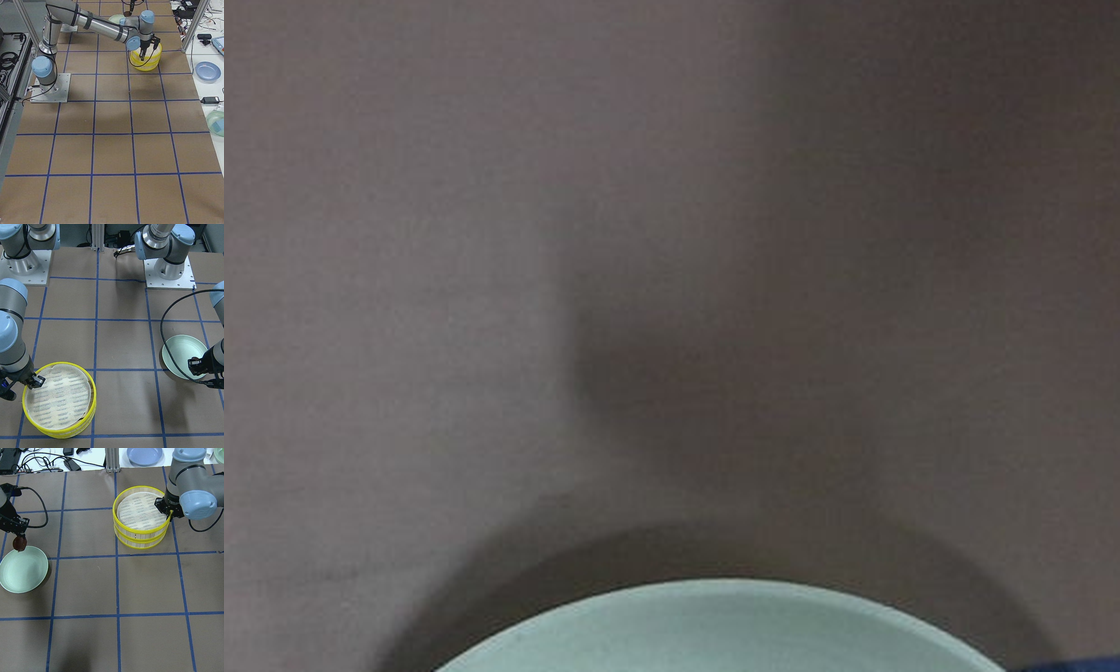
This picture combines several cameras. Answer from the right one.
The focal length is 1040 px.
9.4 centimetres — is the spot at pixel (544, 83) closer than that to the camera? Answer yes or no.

No

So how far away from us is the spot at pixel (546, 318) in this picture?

23.5 centimetres

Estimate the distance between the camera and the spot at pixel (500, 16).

22.5 centimetres

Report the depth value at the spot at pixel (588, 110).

22.8 centimetres

